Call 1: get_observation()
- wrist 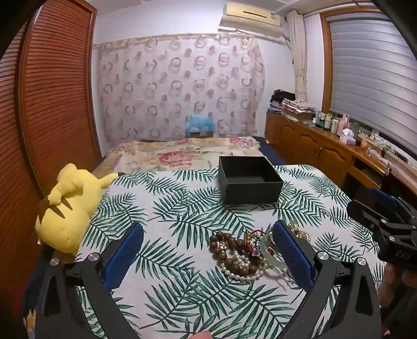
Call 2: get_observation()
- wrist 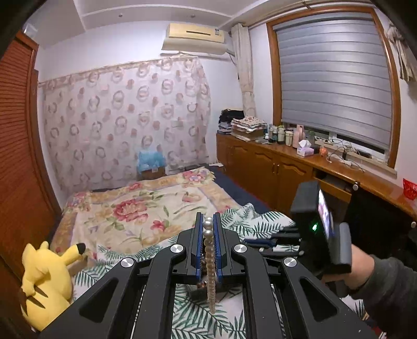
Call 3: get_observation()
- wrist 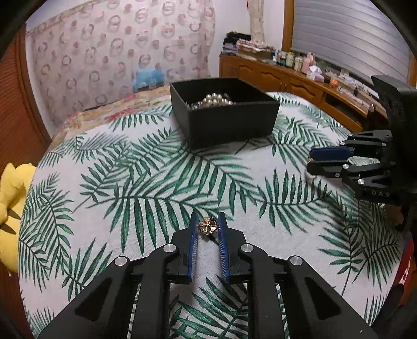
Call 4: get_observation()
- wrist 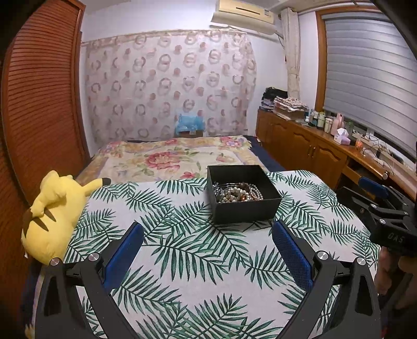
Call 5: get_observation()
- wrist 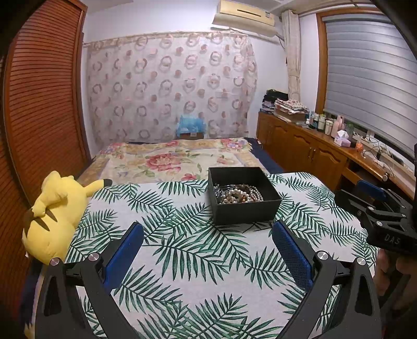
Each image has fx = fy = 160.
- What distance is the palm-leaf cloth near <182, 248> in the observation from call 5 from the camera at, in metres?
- In camera coordinates, the palm-leaf cloth near <182, 248> in the observation from call 5 has a depth of 0.25 m.
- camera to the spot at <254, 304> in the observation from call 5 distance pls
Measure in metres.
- The range from the camera to the spot at <254, 304> in the observation from call 5 is 0.17 m.
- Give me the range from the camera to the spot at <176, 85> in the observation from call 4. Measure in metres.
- The camera sees the spot at <176, 85> in the observation from call 4 at a depth of 1.76 m.
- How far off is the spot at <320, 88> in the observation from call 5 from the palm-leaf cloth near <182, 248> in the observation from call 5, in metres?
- The estimated distance from the spot at <320, 88> in the observation from call 5 to the palm-leaf cloth near <182, 248> in the observation from call 5 is 2.12 m.
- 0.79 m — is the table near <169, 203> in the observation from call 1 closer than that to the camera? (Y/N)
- Y
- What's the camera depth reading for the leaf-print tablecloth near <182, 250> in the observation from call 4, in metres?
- As far as I can tell, the leaf-print tablecloth near <182, 250> in the observation from call 4 is 0.24 m from the camera.
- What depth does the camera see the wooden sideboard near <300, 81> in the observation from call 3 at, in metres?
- The camera's distance to the wooden sideboard near <300, 81> in the observation from call 3 comes out to 0.99 m.
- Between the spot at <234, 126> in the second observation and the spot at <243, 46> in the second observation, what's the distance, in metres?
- The straight-line distance between the spot at <234, 126> in the second observation and the spot at <243, 46> in the second observation is 1.21 m.
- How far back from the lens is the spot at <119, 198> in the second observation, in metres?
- The spot at <119, 198> in the second observation lies at roughly 1.16 m from the camera.
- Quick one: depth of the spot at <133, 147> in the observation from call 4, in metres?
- The distance between the lens and the spot at <133, 147> in the observation from call 4 is 1.28 m.
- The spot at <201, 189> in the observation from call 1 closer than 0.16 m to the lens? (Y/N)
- N
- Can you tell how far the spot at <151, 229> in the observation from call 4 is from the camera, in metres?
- The distance between the lens and the spot at <151, 229> in the observation from call 4 is 0.27 m.
